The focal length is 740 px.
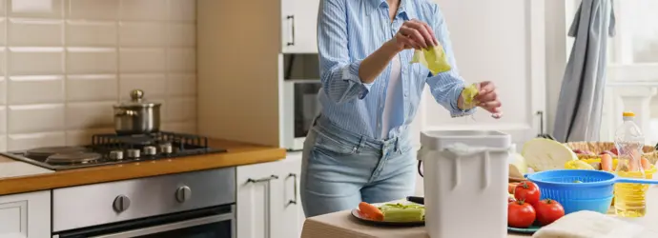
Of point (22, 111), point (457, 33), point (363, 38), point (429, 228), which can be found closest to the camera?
point (429, 228)

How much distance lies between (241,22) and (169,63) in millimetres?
384

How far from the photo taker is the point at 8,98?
2.62m

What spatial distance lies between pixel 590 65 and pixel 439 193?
2.14 m

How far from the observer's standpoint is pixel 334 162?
196 centimetres

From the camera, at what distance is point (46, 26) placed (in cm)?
269

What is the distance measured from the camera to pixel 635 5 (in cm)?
334

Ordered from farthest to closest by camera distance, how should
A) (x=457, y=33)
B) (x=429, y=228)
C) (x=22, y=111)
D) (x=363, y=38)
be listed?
(x=457, y=33) → (x=22, y=111) → (x=363, y=38) → (x=429, y=228)

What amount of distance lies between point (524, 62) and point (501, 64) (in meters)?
0.14

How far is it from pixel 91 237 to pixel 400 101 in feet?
3.33

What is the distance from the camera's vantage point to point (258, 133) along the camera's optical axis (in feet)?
9.25

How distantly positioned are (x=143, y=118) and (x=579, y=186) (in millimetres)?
1695

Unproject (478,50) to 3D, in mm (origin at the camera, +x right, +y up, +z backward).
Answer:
(646, 295, -3201)

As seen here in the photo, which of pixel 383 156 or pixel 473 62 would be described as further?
pixel 473 62

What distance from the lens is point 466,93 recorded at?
5.69 ft

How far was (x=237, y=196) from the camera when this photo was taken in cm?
257

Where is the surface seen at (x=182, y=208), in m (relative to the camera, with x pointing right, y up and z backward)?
(-0.48, -0.29, -2.41)

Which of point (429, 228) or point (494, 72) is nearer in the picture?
point (429, 228)

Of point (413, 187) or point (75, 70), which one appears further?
point (75, 70)

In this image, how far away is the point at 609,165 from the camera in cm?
196

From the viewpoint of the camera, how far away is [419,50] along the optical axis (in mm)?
1561

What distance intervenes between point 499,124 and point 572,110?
321 mm

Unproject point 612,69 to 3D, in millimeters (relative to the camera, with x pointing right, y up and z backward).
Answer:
(1307, 231, -3406)
